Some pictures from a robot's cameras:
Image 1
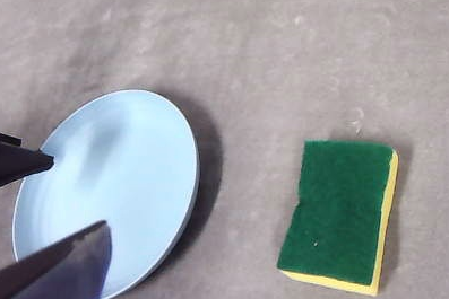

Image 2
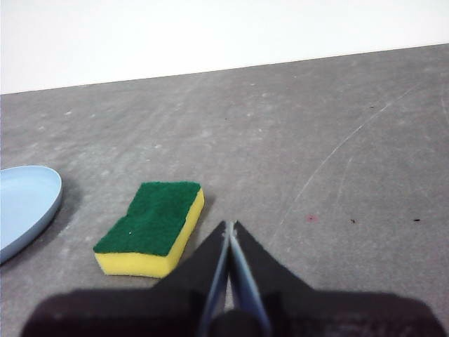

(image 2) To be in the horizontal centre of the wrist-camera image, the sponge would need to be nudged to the right.
